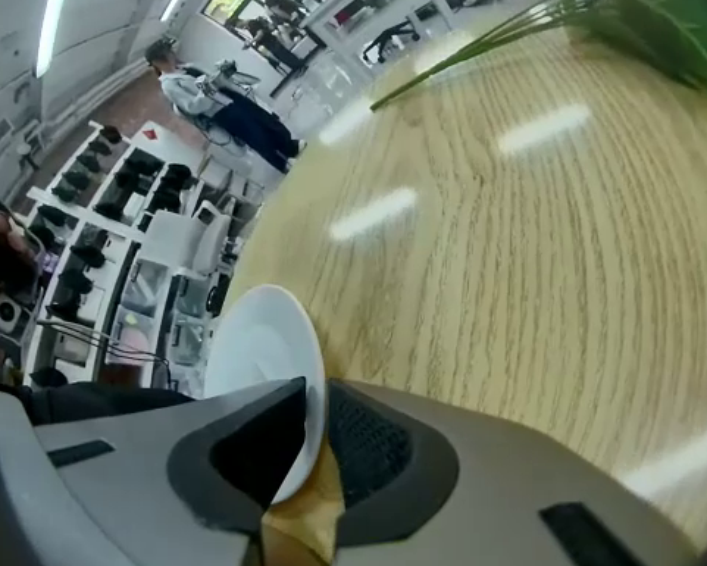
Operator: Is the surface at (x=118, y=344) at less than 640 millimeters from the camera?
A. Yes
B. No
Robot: B. No
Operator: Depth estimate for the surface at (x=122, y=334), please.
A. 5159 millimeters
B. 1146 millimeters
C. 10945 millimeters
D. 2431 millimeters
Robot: B. 1146 millimeters
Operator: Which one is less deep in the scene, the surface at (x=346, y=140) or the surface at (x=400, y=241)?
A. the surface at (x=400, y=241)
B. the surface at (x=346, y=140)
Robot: A. the surface at (x=400, y=241)
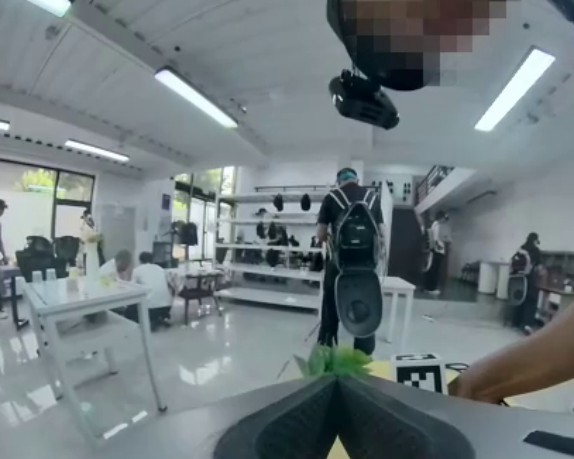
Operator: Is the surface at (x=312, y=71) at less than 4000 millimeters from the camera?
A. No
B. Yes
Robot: B. Yes
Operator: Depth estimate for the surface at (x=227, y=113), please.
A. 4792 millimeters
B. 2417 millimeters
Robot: B. 2417 millimeters
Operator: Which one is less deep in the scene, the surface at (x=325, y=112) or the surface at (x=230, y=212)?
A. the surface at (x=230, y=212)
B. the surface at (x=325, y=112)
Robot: B. the surface at (x=325, y=112)
